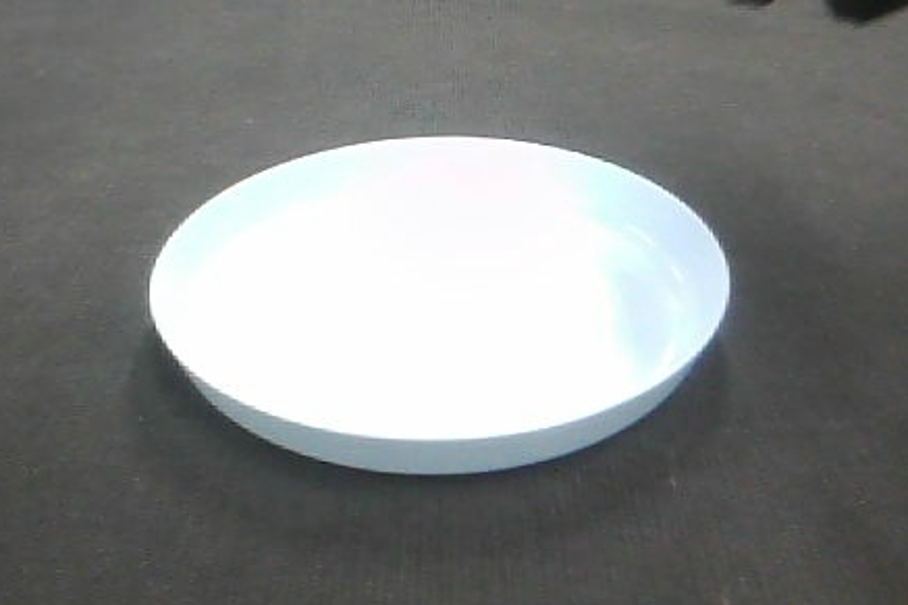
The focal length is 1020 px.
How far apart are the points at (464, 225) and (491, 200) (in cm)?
2.6
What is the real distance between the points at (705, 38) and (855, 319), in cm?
30.1
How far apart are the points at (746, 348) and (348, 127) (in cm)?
23.4
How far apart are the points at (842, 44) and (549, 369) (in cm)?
37.2
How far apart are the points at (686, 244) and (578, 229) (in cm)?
4.7
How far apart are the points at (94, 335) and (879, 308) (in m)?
0.26
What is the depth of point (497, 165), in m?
0.42
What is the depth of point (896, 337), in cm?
32.6
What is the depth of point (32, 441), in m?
0.29
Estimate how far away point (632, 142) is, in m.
0.47
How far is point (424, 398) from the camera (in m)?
0.29
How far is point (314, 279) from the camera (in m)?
0.35
